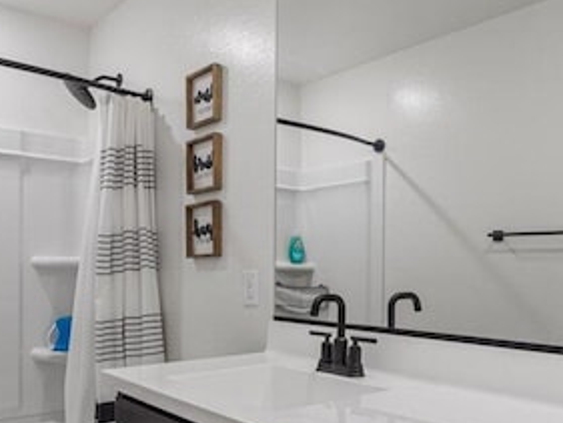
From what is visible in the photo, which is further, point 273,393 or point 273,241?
point 273,241

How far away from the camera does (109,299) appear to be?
229cm

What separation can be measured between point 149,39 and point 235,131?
865 millimetres

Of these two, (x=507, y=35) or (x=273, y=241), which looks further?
(x=273, y=241)

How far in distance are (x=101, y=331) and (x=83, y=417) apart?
374 millimetres

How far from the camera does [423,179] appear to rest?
1.53 m

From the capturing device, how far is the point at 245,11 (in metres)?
2.12

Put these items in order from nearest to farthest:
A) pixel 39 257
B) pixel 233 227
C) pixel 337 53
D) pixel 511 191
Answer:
pixel 511 191
pixel 337 53
pixel 233 227
pixel 39 257

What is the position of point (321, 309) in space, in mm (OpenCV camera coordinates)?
(127, 313, 1793)

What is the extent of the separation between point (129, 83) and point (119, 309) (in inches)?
45.4

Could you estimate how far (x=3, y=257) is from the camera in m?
2.99

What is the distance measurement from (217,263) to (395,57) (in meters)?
1.00

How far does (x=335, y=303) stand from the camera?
1728mm

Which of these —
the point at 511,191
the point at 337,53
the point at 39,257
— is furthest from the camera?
the point at 39,257

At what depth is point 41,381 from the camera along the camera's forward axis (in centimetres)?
303

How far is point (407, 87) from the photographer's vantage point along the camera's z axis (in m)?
1.59

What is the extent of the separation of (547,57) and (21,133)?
2637 mm

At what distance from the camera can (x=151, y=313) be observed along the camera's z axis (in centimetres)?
233

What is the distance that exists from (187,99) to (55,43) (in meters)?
1.31

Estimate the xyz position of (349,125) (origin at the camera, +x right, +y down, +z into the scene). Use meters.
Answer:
(0.20, -0.25, 1.75)

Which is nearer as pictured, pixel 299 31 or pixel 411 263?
pixel 411 263

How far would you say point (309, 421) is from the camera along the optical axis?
3.46ft

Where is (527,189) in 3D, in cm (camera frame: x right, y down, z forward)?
(55, -5, 130)
